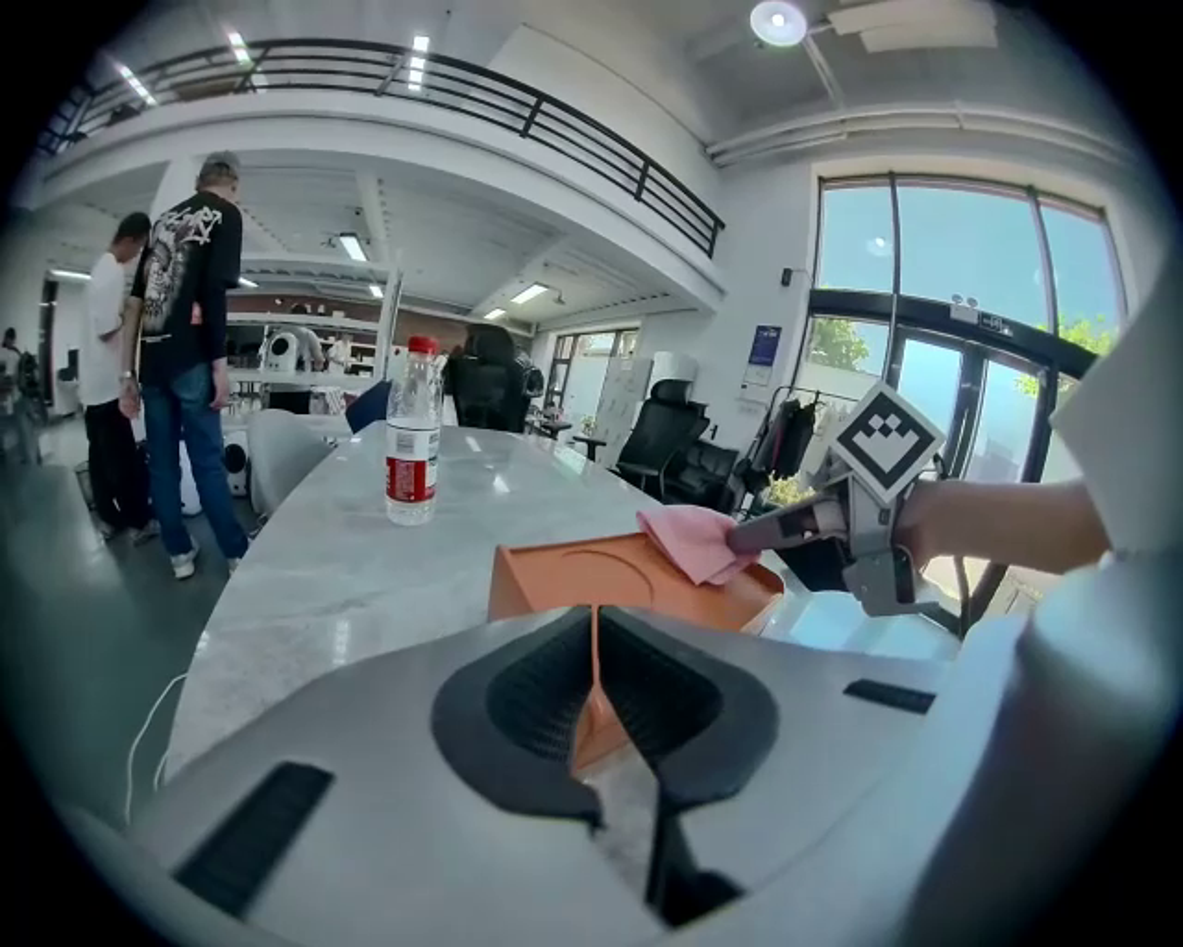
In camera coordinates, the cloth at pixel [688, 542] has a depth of 25.6cm.
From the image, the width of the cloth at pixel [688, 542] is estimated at 9.5cm.
